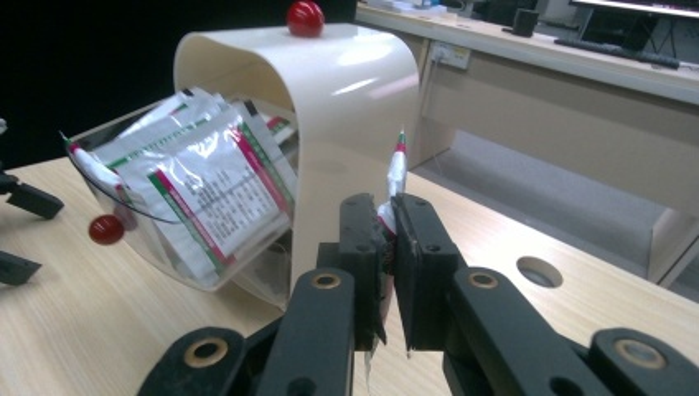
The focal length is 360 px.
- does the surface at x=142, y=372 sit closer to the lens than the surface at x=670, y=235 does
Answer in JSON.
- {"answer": true}
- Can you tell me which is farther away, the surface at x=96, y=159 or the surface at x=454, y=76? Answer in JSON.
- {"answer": "surface at x=454, y=76"}
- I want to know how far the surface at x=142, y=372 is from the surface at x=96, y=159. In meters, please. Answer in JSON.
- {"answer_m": 0.16}
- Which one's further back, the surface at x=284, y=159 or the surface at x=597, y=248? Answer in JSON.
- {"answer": "surface at x=597, y=248"}
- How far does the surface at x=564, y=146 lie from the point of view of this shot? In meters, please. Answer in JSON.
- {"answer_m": 1.38}
